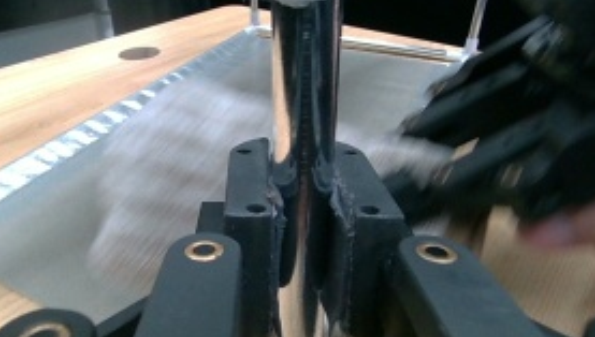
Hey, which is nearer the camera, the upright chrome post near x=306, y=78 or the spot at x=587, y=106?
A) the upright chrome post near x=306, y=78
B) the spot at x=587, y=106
A) the upright chrome post near x=306, y=78

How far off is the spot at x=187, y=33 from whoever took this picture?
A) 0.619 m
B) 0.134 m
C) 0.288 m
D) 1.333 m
A) 0.619 m

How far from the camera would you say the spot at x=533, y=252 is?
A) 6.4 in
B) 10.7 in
B) 10.7 in

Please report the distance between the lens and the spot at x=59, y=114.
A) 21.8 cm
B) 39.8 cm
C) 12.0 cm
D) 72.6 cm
B) 39.8 cm

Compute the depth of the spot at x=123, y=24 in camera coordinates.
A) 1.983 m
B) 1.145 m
A) 1.983 m

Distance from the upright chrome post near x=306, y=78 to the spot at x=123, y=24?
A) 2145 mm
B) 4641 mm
A) 2145 mm

